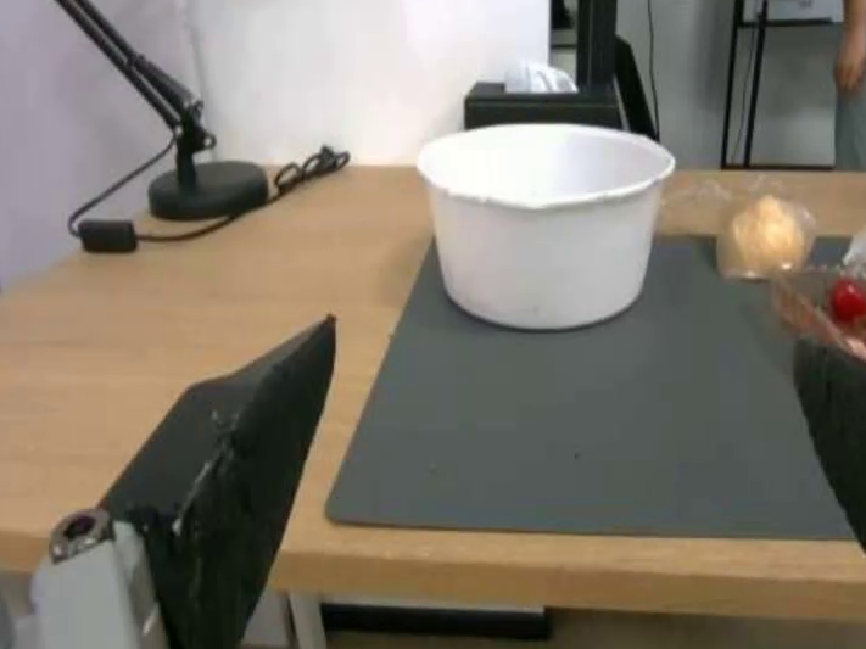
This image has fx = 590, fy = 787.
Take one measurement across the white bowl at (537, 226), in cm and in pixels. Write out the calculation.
Physical size: about 18.1 cm
Opposite edges: (435, 226), (653, 226)
Apparent size = 653 - 435 = 218 px
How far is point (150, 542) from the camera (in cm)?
7.4
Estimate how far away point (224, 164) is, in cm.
81.8
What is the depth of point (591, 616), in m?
1.314
